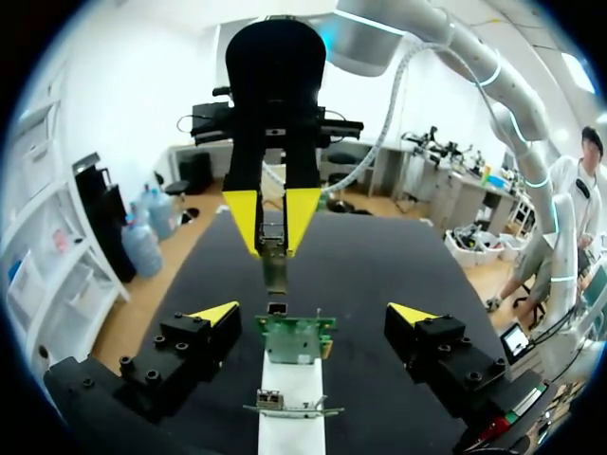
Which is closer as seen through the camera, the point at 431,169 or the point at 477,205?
the point at 477,205

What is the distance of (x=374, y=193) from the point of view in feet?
8.740

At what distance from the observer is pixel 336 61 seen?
183 millimetres

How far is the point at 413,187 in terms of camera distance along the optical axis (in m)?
2.414

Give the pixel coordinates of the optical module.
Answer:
(273, 264)

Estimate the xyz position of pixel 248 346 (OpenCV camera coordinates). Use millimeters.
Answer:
(-95, 172, 256)

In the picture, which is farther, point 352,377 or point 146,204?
point 146,204

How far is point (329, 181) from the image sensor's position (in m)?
2.087

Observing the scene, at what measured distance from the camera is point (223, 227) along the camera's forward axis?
1.647ft

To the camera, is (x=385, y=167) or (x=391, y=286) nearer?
(x=391, y=286)

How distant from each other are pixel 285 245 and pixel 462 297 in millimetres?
443

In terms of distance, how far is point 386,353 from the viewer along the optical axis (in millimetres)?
255

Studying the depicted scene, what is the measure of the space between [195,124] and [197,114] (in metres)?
0.158

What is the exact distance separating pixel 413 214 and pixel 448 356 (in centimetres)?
249.6

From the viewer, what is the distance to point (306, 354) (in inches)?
7.64

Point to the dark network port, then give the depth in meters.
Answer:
(277,307), 0.156 meters

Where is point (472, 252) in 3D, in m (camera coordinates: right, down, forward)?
(1.416, 0.180, 1.344)

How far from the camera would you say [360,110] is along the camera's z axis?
2231mm

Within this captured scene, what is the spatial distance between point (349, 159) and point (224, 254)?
199.1 centimetres

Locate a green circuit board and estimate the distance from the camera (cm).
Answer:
(296,342), 17.5 cm
